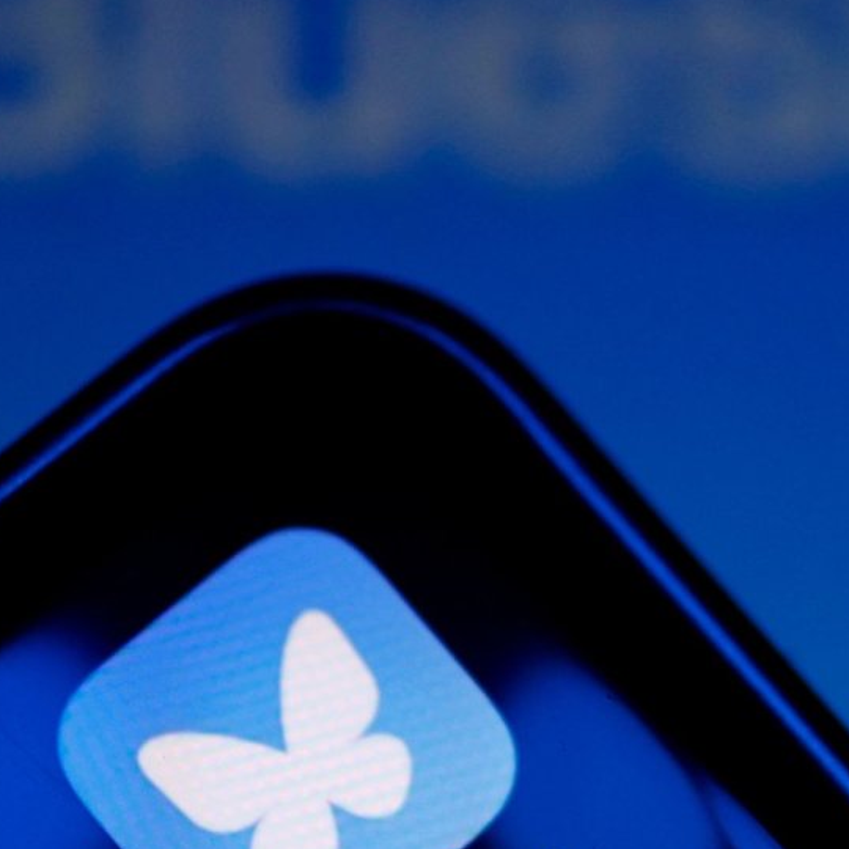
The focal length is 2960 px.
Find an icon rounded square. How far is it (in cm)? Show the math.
Location: (285, 752)
Edge pixels: (93, 812), (480, 690)
Size in pixels = √((480 − 93)² + (812 − 690)²) = 406 px
True size ≈ 1.1 cm
Depth = focal length × true size ÷ size in pixels = 2960 × 1.1 ÷ 406 = 8.0 cm
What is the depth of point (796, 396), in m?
0.088
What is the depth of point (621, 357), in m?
0.088
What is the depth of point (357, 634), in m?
0.077
